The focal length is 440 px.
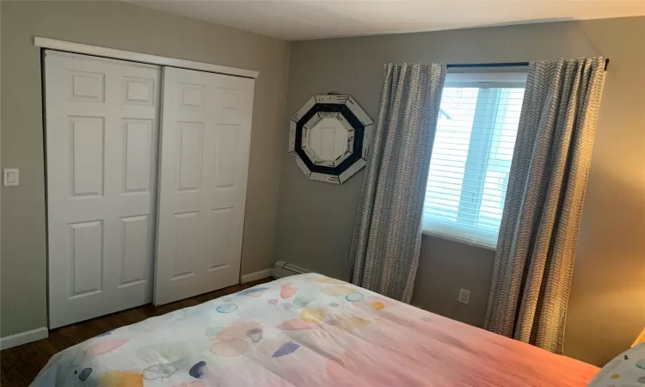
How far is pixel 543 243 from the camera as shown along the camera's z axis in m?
2.55

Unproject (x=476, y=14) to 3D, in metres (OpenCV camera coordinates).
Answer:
(0.90, -1.05, 2.56)

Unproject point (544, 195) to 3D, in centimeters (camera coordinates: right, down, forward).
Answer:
(132, 1, 261)

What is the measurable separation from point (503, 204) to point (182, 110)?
2.34 meters

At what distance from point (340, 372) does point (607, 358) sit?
6.16ft

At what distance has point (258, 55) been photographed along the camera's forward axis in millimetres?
3666

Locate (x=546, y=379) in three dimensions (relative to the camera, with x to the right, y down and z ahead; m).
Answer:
(0.88, 0.73, 1.72)

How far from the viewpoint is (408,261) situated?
319 centimetres

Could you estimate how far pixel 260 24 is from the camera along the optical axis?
3.26 metres

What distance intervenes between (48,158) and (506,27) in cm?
295

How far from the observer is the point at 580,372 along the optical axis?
179 centimetres

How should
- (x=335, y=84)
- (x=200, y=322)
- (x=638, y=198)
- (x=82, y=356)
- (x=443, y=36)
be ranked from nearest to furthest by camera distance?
1. (x=82, y=356)
2. (x=200, y=322)
3. (x=638, y=198)
4. (x=443, y=36)
5. (x=335, y=84)

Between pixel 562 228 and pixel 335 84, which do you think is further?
pixel 335 84

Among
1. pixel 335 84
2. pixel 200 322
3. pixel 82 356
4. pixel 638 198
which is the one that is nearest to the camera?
pixel 82 356

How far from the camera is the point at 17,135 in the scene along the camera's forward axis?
2539 mm

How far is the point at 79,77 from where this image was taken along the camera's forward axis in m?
2.72

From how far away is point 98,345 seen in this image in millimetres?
1619

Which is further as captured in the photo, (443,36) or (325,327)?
(443,36)

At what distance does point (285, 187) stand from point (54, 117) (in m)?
1.95

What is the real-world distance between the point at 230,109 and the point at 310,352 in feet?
7.63

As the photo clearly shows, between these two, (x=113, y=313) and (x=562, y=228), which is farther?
(x=113, y=313)

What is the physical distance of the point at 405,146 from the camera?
3115 mm

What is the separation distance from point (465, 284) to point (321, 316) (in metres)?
1.40
